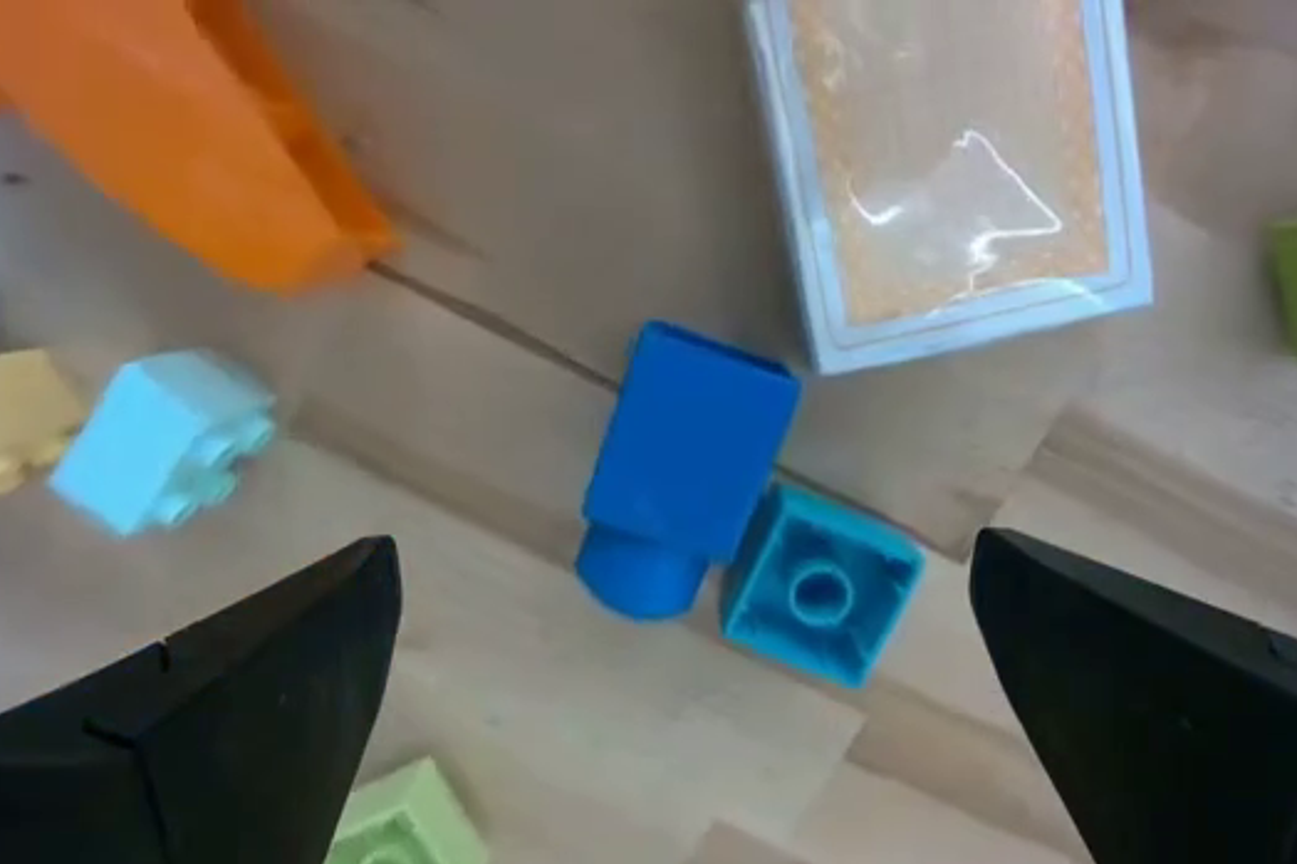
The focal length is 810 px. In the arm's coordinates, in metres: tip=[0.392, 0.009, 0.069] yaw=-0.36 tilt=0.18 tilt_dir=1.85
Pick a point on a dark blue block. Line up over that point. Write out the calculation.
Dark blue block: at (684, 459)
Going straight down, the gripper lands at: (711, 487)
Error right in the picture ≈ -0.005 m
Error up in the picture ≈ 0.005 m
Picture right, in the arm's axes = (cos(yaw), sin(yaw)) = (cos(-0.36), sin(-0.36)) = (0.936, -0.352)
Picture up, in the arm's axes = (-sin(yaw), cos(yaw)) = (0.352, 0.936)
Move = error right × picture right + error up × picture up = -0.005 × (0.936, -0.352) + 0.005 × (0.352, 0.936) = (-0.003, 0.006) m
New position = tip + move = (0.392, 0.009) + (-0.003, 0.006) = (0.389, 0.015) m
Length of the move = √((-0.003)² + 0.006²) = 0.007 m
Lined up before the move (within 0.02 m)? 0.007 < 0.02, so yes
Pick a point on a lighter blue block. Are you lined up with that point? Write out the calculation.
Lighter blue block: at (820, 587)
Going straight down, the gripper lands at: (711, 487)
Error right in the picture ≈ 0.023 m
Error up in the picture ≈ -0.025 m
Picture right, in the arm's axes = (cos(yaw), sin(yaw)) = (cos(-0.36), sin(-0.36)) = (0.936, -0.352)
Picture up, in the arm's axes = (-sin(yaw), cos(yaw)) = (0.352, 0.936)
Move = error right × picture right + error up × picture up = 0.023 × (0.936, -0.352) + (-0.025) × (0.352, 0.936) = (0.013, -0.031) m
New position = tip + move = (0.392, 0.009) + (0.013, -0.031) = (0.405, -0.022) m
Length of the move = √(0.013² + (-0.031)²) = 0.034 m
Lined up (within 0.02 m)? 0.034 ≥ 0.02, so no
